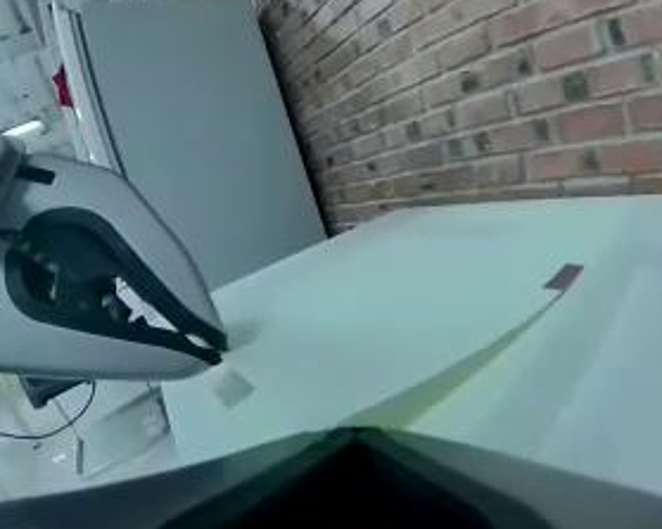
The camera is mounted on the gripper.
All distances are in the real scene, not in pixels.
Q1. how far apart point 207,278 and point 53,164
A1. roughly 854 millimetres

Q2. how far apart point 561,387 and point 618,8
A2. roughly 516 millimetres

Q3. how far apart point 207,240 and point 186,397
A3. roughly 676 millimetres

